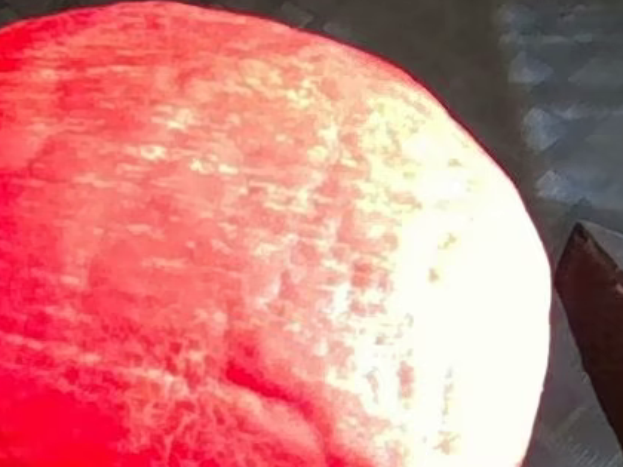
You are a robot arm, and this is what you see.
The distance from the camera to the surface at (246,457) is 8.5cm.
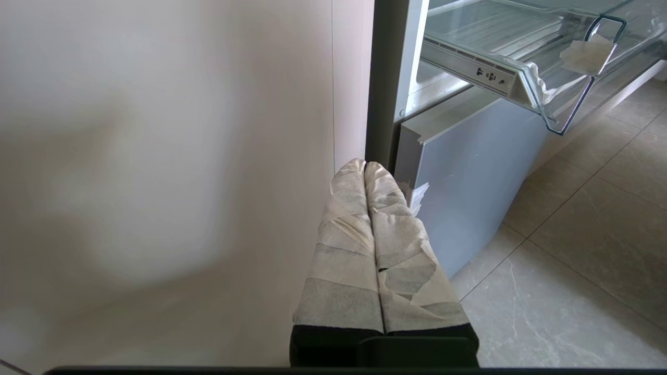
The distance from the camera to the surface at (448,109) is 57.6cm.
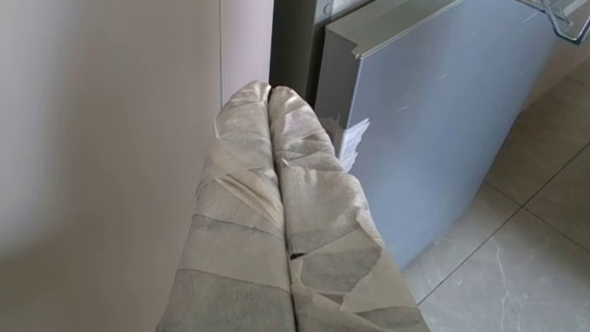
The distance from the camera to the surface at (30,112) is 37.9cm.
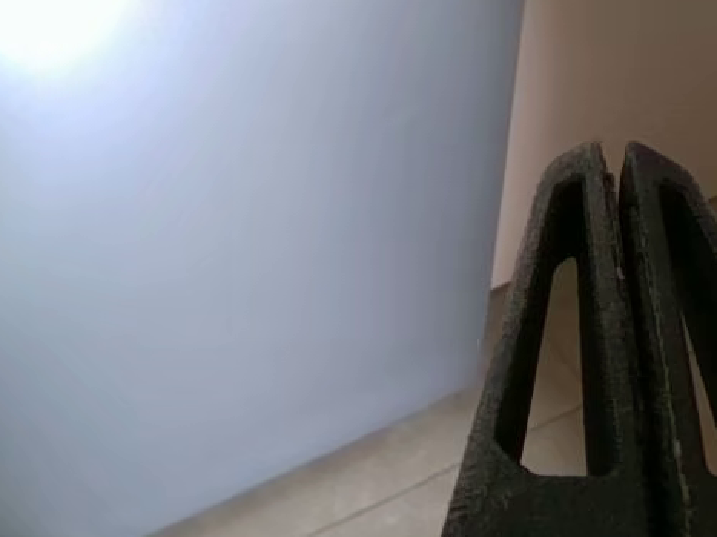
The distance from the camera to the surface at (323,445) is 122.0cm.
